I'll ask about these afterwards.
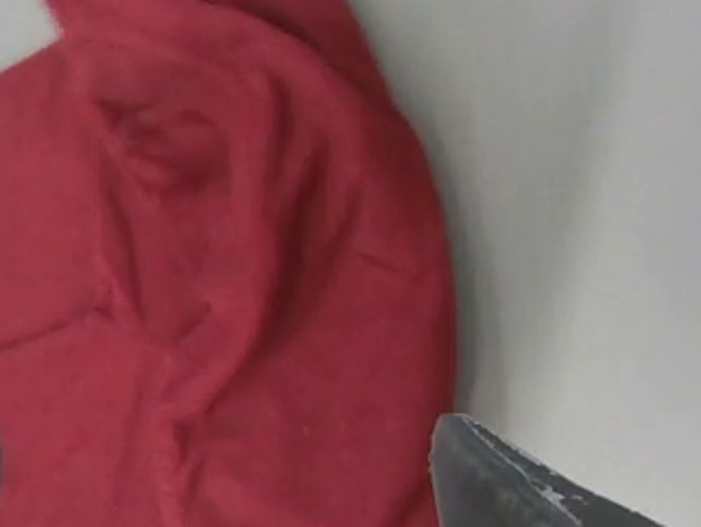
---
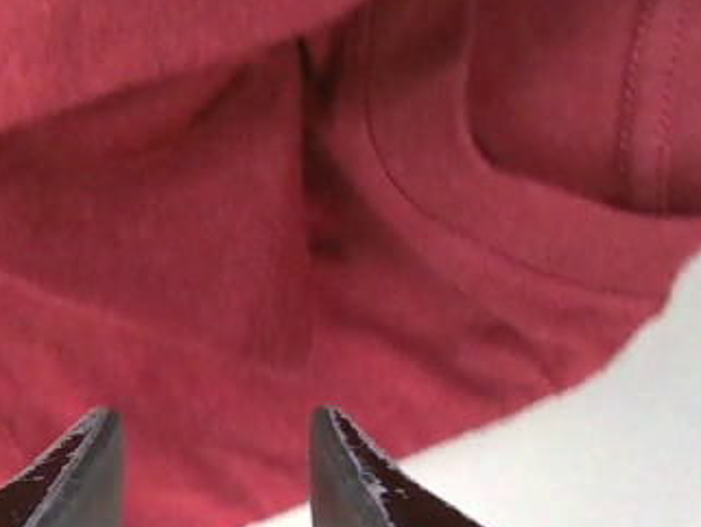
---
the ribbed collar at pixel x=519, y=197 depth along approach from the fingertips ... 4.5 centimetres
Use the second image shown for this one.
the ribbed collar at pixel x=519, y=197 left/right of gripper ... Right
